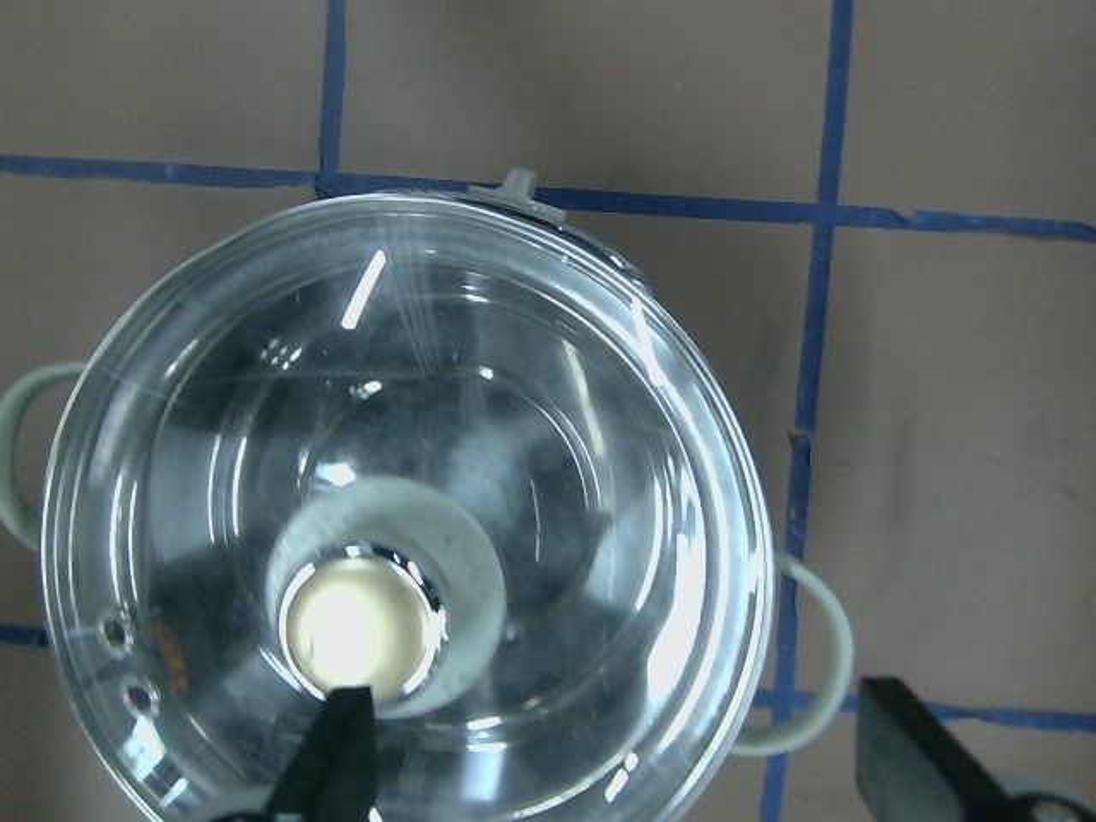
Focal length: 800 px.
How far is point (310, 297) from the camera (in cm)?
28.6
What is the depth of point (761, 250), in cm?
38.3
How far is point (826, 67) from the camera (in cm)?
37.6
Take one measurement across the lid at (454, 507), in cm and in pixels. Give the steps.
Physical size ≈ 23.8 cm
Edge pixels: (47, 507), (762, 507)
Apparent size = 762 − 47 = 715 px
